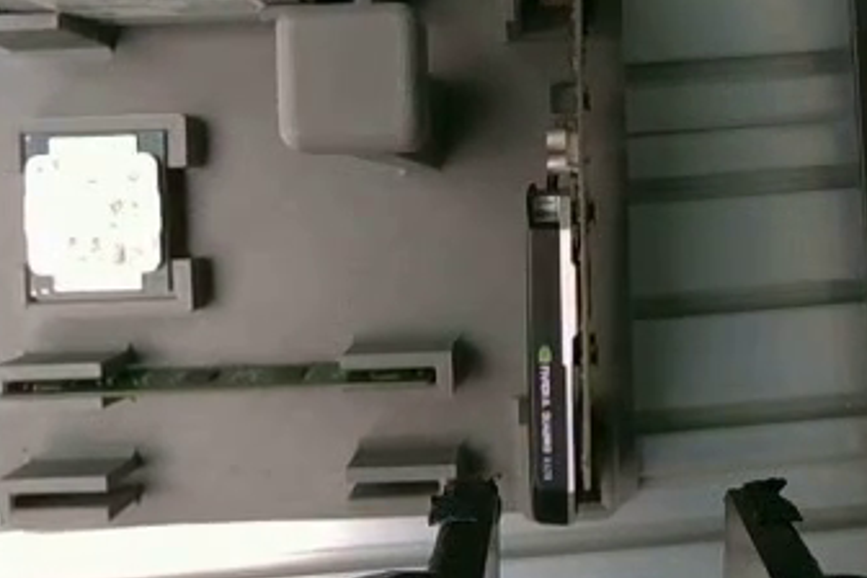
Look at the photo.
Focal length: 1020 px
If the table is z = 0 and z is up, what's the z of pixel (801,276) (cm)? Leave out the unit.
0.0

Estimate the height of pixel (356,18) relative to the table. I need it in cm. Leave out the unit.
14.6

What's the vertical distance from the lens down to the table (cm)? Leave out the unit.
34.8

